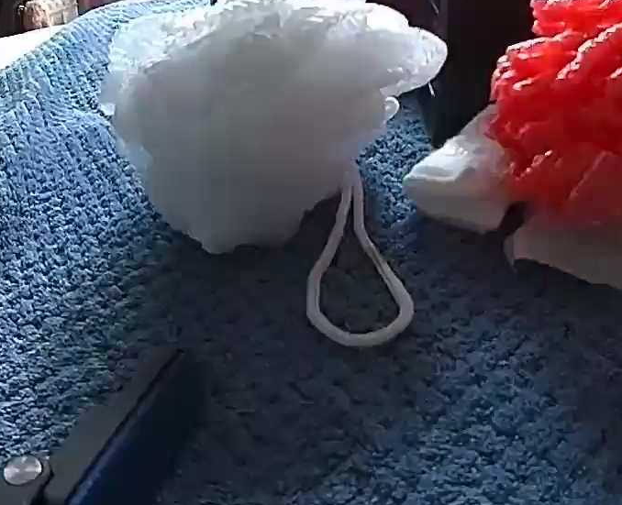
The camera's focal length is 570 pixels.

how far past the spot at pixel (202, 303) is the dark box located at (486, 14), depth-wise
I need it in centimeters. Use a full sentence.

Seen from the camera, the dark box located at (486, 14) lies further off than the spot at pixel (202, 303) by about 2.7 centimeters.

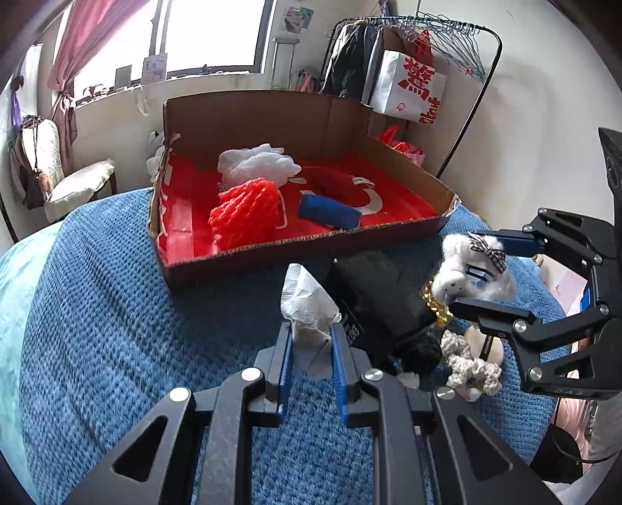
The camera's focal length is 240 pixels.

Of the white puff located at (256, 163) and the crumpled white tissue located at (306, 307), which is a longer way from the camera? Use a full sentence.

In this photo, of the white puff located at (256, 163) and the crumpled white tissue located at (306, 307), the more distant one is the white puff.

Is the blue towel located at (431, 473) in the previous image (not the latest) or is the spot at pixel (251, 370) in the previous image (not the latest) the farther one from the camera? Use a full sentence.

Checking the blue towel located at (431, 473) in the previous image (not the latest) against the spot at pixel (251, 370) in the previous image (not the latest), the farther from the camera turns out to be the spot at pixel (251, 370) in the previous image (not the latest).

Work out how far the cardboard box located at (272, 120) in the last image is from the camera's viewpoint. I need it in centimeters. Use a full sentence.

Looking through the camera, the cardboard box located at (272, 120) in the last image is about 35.8 centimeters away.

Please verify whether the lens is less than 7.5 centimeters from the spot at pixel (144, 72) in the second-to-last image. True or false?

False

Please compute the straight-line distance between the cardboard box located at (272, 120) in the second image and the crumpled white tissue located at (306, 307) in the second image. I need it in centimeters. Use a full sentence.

The crumpled white tissue located at (306, 307) in the second image lies at a distance from the cardboard box located at (272, 120) in the second image of about 35.8 centimeters.

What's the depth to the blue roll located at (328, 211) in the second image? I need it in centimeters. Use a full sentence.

The distance between the lens and the blue roll located at (328, 211) in the second image is 28.1 centimeters.

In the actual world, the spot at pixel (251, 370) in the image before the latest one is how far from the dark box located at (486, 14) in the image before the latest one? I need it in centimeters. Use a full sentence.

The segment joining the spot at pixel (251, 370) in the image before the latest one and the dark box located at (486, 14) in the image before the latest one has a length of 13.2 centimeters.

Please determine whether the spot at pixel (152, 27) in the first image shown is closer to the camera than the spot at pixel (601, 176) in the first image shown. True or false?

False

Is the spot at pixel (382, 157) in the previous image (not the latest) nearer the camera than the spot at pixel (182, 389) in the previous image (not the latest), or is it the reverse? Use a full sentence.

Of the spot at pixel (382, 157) in the previous image (not the latest) and the spot at pixel (182, 389) in the previous image (not the latest), nearest the camera position is the spot at pixel (182, 389) in the previous image (not the latest).

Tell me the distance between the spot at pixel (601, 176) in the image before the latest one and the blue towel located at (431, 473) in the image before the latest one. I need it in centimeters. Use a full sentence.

The straight-line distance between the spot at pixel (601, 176) in the image before the latest one and the blue towel located at (431, 473) in the image before the latest one is 7.1 centimeters.

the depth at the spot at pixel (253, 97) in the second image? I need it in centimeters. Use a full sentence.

The spot at pixel (253, 97) in the second image is at a depth of 31.7 centimeters.

